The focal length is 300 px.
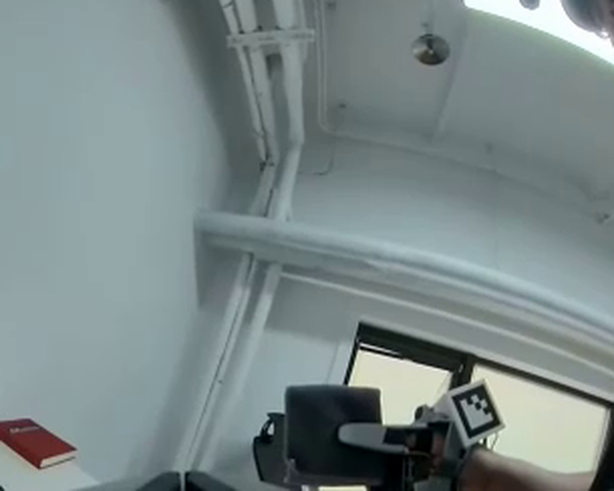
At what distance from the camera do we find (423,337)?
219.2 centimetres

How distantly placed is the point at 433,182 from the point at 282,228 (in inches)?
51.41

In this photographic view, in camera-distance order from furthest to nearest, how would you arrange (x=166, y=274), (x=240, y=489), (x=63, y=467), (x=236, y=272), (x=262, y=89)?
(x=236, y=272), (x=262, y=89), (x=166, y=274), (x=63, y=467), (x=240, y=489)

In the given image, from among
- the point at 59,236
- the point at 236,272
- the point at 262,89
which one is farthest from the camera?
the point at 236,272

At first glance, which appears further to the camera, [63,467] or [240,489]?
[63,467]

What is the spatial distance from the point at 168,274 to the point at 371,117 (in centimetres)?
201.2

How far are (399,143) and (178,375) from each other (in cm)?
242.0

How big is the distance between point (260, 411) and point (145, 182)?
1563 mm

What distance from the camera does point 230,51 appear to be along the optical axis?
6.672 feet

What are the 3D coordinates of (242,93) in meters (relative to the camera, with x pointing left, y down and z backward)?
(0.417, -1.182, -2.338)

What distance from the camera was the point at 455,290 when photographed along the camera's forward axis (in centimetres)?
186.2

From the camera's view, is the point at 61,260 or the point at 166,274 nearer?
the point at 61,260

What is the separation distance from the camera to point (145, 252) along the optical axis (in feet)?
4.387

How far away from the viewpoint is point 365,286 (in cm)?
221.1

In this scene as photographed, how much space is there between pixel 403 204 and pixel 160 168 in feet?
5.434

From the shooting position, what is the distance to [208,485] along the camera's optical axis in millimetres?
75

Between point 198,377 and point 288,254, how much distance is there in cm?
102.4

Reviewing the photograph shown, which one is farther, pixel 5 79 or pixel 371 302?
pixel 371 302

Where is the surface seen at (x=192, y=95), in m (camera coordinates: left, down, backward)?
(0.563, -0.861, -1.612)

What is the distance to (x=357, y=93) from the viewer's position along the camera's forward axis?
7.937 feet

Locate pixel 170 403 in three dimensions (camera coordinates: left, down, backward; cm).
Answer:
(88.8, 108.5, -175.3)

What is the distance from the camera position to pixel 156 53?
123.0cm

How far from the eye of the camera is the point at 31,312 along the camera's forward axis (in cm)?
67.4
